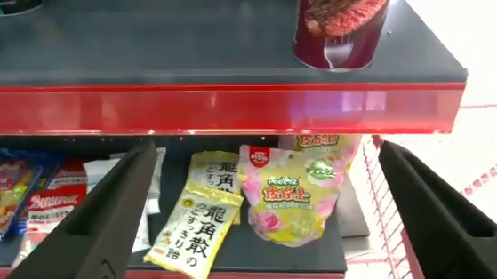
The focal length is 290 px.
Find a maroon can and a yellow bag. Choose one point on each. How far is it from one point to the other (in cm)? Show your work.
Maroon can: at (339, 32), depth ≈ 20.5 cm
Yellow bag: at (201, 226), depth ≈ 58.3 cm
Difference across the image ≈ 27.1 cm
Depth difference = 58.3 - 20.5 = 37.8 cm
Distance = sqrt(difference across the image^2 + depth difference^2) = sqrt(27.1^2 + 37.8^2) = 46.5 cm
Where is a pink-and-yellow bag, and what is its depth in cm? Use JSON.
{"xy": [294, 192], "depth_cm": 49.4}
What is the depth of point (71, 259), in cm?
6.7
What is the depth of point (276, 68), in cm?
23.2
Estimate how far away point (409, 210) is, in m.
0.102
